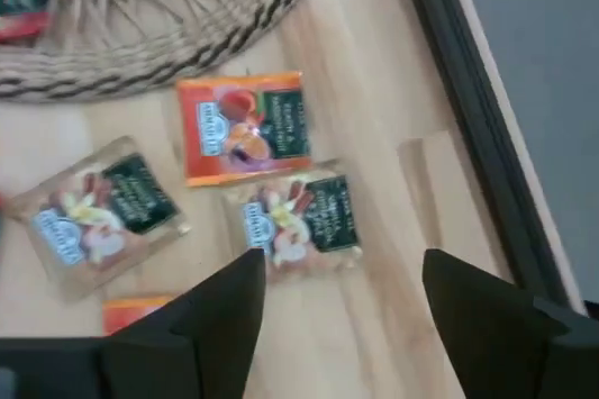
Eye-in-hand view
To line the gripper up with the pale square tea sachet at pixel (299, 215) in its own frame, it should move 1.8 cm left and 3.3 cm down.
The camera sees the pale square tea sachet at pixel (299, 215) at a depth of 22.5 cm.
